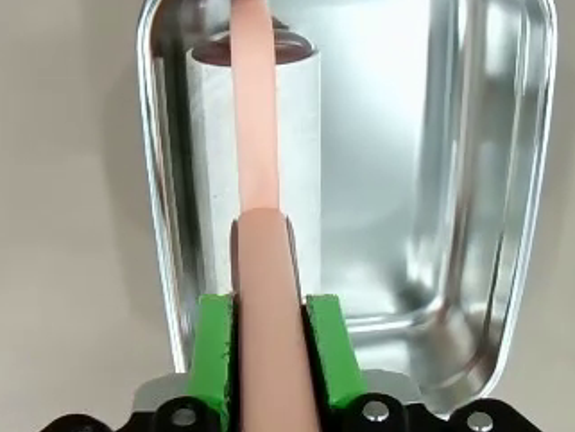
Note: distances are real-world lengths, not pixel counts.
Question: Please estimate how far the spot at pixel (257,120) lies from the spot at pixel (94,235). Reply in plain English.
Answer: roughly 5.1 in

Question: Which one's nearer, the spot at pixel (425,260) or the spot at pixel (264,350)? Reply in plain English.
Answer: I'd say the spot at pixel (264,350).

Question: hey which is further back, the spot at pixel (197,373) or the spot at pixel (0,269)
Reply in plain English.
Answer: It's the spot at pixel (0,269).

